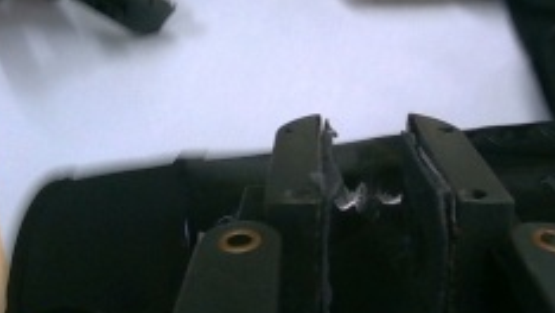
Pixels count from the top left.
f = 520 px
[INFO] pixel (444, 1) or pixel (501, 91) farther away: pixel (444, 1)
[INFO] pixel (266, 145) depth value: 20.6 centimetres
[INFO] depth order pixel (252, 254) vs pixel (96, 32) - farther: pixel (96, 32)
